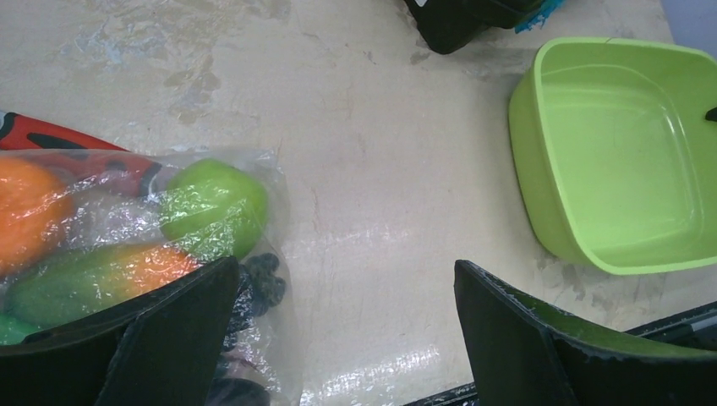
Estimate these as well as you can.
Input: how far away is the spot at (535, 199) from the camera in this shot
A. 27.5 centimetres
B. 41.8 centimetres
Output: B.
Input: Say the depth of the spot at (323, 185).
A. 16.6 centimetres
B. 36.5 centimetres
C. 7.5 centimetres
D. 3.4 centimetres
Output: B.
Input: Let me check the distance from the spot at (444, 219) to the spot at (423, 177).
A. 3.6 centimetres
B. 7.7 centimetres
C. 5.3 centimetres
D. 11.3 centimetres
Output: C.
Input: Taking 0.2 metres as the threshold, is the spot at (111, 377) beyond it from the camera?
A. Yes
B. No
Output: B.
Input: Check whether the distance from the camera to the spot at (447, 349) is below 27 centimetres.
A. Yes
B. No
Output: B.
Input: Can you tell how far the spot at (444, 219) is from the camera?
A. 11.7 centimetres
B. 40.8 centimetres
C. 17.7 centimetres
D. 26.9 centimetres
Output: B.
